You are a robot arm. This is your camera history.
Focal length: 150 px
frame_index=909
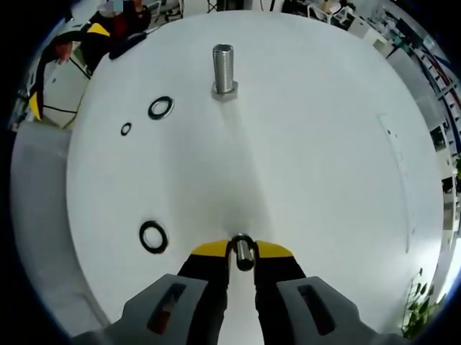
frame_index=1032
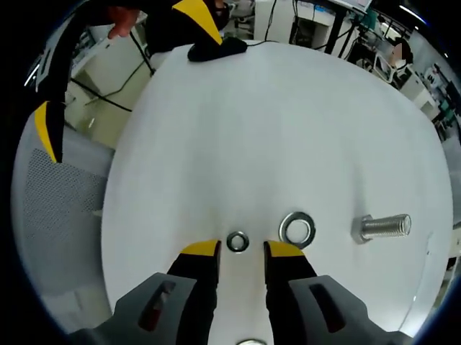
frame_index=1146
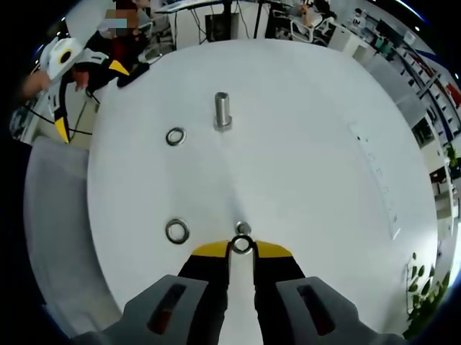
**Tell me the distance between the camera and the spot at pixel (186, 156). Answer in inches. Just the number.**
8.8

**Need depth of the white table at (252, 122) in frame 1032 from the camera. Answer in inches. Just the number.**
6.2

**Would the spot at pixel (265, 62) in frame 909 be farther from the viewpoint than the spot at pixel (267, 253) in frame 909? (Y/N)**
Y

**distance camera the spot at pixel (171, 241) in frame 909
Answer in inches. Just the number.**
5.1

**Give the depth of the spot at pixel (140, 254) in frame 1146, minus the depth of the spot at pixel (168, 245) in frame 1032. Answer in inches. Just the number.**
2.0

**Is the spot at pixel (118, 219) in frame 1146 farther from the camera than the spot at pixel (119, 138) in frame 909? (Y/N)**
Y

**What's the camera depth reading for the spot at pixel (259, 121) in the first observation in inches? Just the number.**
6.2

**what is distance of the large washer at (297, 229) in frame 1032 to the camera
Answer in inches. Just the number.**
4.8

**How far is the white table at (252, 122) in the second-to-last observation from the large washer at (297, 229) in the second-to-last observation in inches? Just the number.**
4.6

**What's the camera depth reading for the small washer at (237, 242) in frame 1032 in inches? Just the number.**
4.8

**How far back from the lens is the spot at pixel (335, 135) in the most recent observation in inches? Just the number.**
10.0

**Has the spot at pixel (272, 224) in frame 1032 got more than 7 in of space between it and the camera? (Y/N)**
N

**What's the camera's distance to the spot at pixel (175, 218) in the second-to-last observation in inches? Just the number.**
5.1

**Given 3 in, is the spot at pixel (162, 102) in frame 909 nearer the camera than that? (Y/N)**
N

